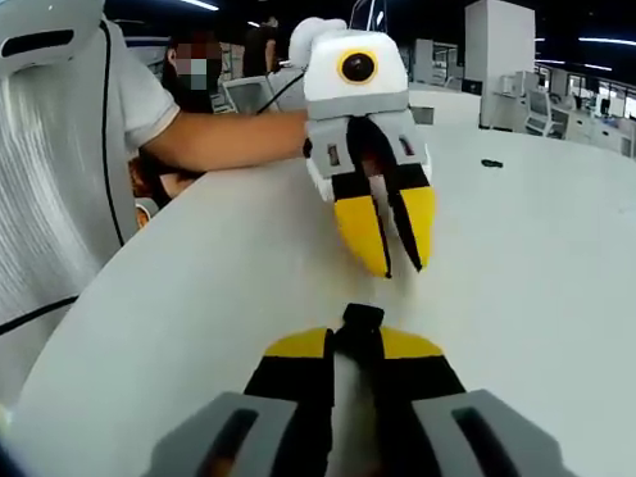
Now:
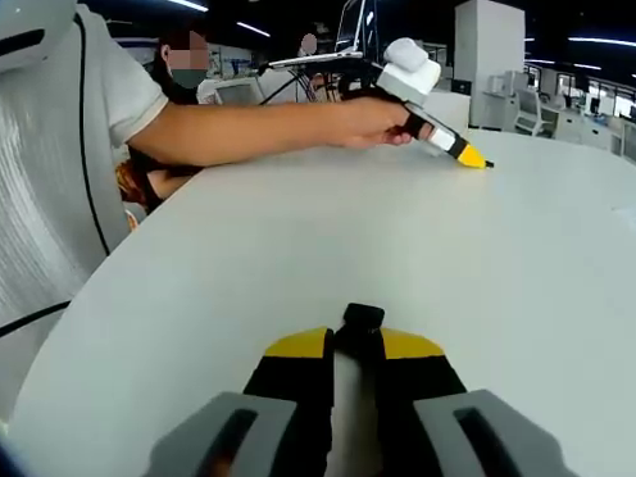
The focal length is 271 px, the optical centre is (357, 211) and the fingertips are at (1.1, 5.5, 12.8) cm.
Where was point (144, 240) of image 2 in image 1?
[150, 241]
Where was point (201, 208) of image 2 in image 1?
[210, 209]
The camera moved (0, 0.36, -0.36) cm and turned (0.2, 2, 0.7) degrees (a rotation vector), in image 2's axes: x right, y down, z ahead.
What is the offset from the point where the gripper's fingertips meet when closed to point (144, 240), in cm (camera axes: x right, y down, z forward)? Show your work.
In image 1: (150, 241)
Lens distortion: too large to triangulate
Depth ≈ 20.3 cm
Right of the camera ≈ -20.9 cm
Down from the camera ≈ 2.9 cm
Offset = (right, down, depth) − fingertips = (-20.9, 2.9, 20.3) − (1.1, 5.5, 12.8) = (-22.0, -2.6, 7.5) cm
Between the fingers? no
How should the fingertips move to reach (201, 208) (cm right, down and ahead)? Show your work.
In image 1: (210, 209)
Lens distortion: too large to triangulate
Depth ≈ 25.9 cm
Right of the camera ≈ -16.9 cm
Down from the camera ≈ -0.3 cm
Offset = (right, down, depth) − fingertips = (-16.9, -0.3, 25.9) − (1.1, 5.5, 12.8) = (-18.0, -5.8, 13.1) cm
Between the fingers? no
